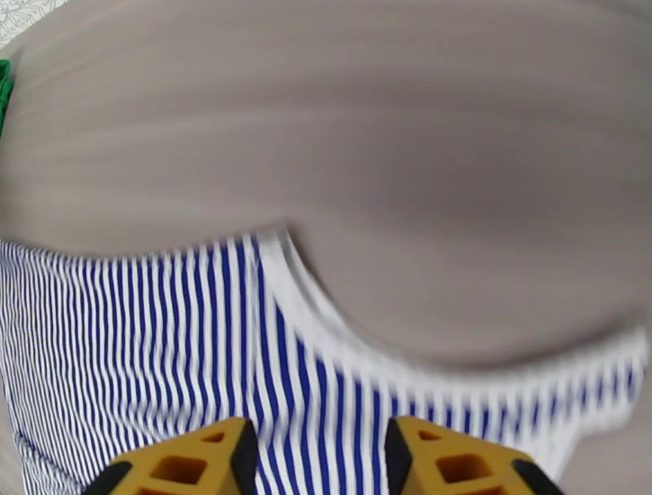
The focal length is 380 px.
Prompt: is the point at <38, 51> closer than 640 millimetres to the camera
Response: yep

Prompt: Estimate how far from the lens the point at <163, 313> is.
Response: Depth: 211 millimetres.

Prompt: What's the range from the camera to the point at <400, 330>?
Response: Around 178 millimetres.

